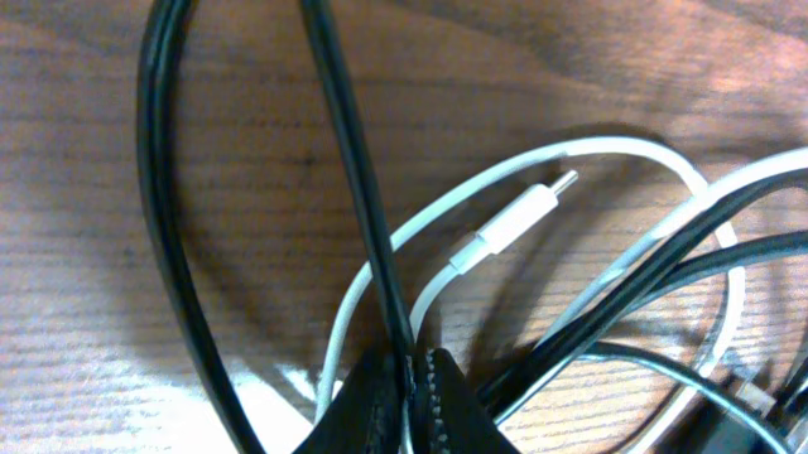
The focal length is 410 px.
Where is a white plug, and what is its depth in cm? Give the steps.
Pixel: (534, 203)
Opposite edges: (456, 268), (573, 171)
Apparent size = √((573 − 456)² + (268 − 171)²) = 152 px
True size ≈ 3.4 cm
Depth = focal length × true size / apparent size = 410 × 3.4 / 152 = 9.2 cm
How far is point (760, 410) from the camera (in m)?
0.131
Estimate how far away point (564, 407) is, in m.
0.115
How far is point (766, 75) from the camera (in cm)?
9.5
